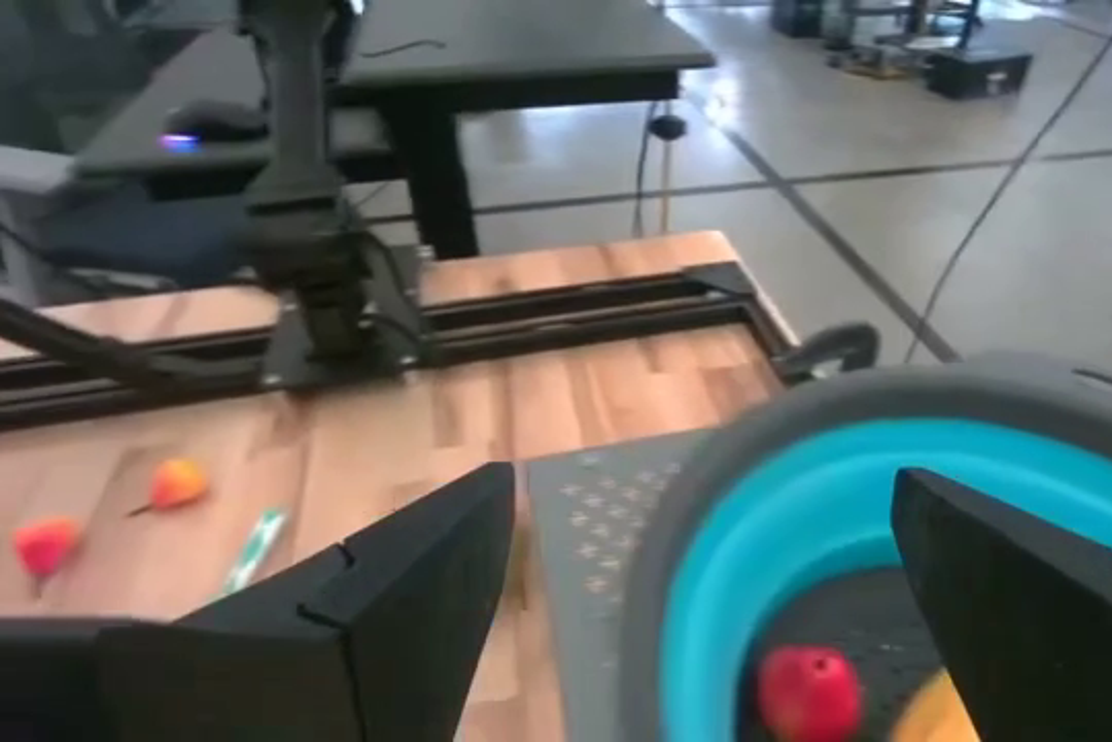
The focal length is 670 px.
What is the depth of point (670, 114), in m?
1.125
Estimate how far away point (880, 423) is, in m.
0.228
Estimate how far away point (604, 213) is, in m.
2.667
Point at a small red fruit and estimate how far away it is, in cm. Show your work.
Position in the image: (806, 683)
Endpoints: (756, 693), (861, 693)
Size in pixels = 861 - 756 = 105 px
True size ≈ 3.1 cm
Distance = focal length * true size / size in pixels = 670 * 3.1 / 105 = 19.8 cm
